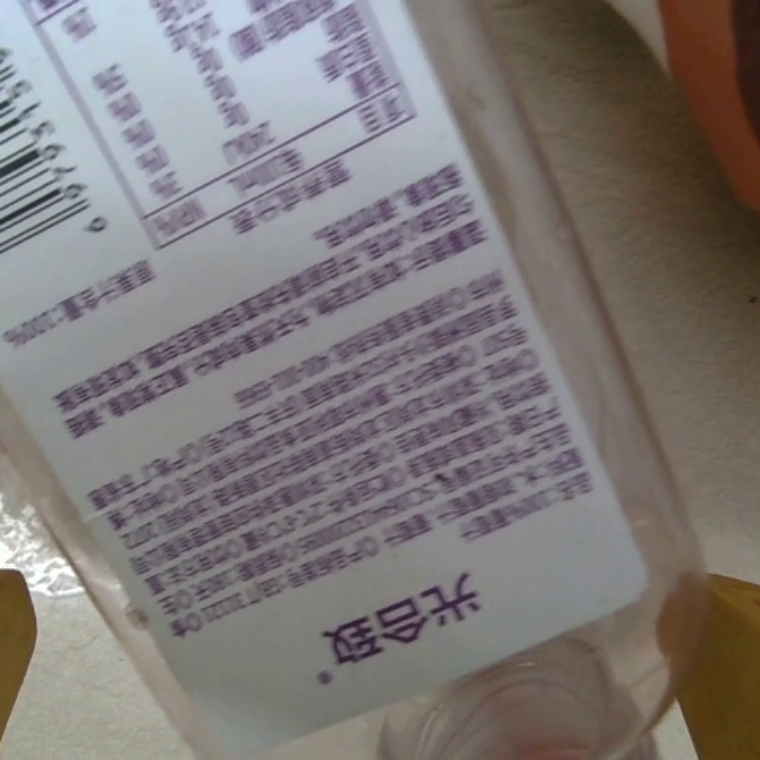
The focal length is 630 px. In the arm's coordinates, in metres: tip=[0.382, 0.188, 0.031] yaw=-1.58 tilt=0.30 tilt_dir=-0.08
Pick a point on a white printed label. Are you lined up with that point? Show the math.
White printed label: at (205, 222)
Going straight down, the gripper lands at: (347, 601)
Gap right in the image ≈ -0.014 m
Gap up in the image ≈ 0.054 m
Image right, in the arm's axes = (cos(yaw), sin(yaw)) = (cos(-1.58), sin(-1.58)) = (-0.009, -1.000)
Image up, in the arm's axes = (-sin(yaw), cos(yaw)) = (1.000, -0.009)
Move = gap right × image right + gap up × image up = -0.014 × (-0.009, -1.000) + 0.054 × (1.000, -0.009) = (0.054, 0.014) m
Target = tip + move = (0.382, 0.188) + (0.054, 0.014) = (0.436, 0.202) m
Distance to move = √(0.054² + 0.014²) = 0.056 m
Lined up (within 0.02 m)? 0.056 ≥ 0.02, so no
